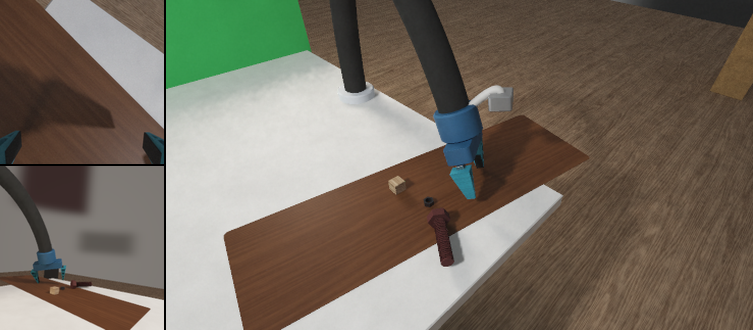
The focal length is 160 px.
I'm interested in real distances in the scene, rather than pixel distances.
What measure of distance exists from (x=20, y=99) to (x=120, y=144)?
0.335 ft

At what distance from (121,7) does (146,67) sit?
0.92 meters

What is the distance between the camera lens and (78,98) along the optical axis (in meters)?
0.15

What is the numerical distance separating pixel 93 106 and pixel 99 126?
0.064 ft

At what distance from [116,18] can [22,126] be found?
947mm

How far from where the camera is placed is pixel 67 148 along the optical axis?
0.474 ft

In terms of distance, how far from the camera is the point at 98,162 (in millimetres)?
148

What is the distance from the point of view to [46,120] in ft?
0.47

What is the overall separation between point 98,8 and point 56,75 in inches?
3.35

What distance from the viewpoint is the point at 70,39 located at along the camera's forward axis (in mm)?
160

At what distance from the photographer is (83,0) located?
170mm

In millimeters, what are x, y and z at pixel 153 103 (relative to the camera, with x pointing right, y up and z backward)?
(74, -22, -170)

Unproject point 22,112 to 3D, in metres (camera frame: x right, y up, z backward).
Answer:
(-0.052, -0.027, -0.141)

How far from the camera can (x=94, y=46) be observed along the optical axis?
0.541 ft

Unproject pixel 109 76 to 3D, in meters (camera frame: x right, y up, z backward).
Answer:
(0.027, 0.006, -0.163)

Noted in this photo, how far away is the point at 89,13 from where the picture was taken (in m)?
0.17

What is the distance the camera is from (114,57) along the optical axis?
0.17 m
